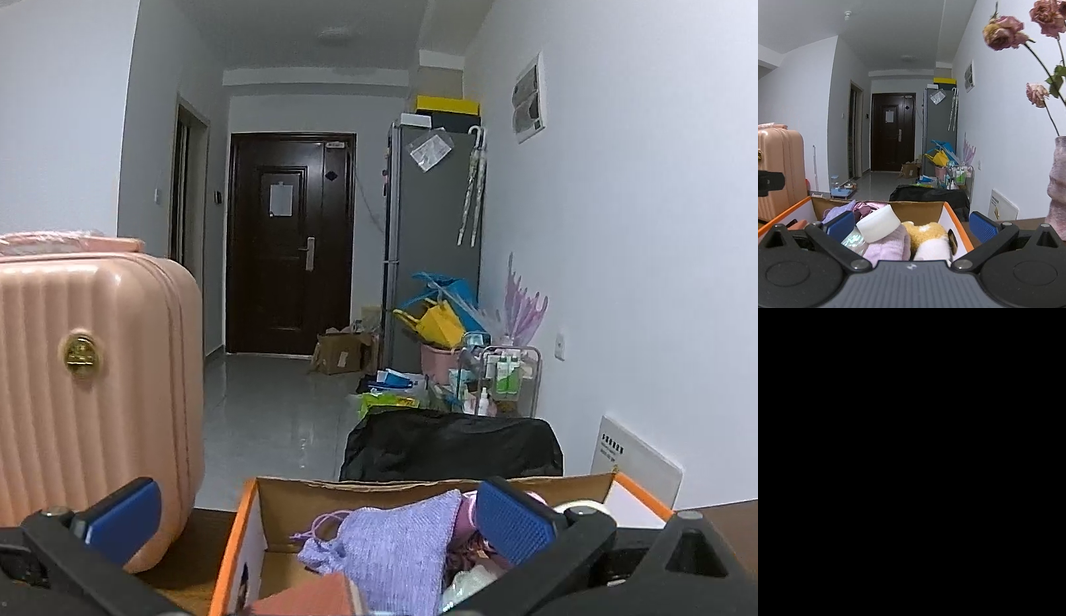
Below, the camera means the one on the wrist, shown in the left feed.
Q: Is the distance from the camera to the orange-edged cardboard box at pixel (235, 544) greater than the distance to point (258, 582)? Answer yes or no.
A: no
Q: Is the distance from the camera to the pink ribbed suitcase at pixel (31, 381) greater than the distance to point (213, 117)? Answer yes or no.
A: no
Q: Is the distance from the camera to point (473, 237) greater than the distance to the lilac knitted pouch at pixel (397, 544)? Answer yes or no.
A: yes
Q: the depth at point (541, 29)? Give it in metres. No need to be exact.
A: The depth is 1.79 metres.
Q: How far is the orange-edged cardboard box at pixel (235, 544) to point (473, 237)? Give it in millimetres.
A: My estimate is 2727 millimetres.
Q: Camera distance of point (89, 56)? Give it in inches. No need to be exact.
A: Point (89, 56) sits about 84 inches away.
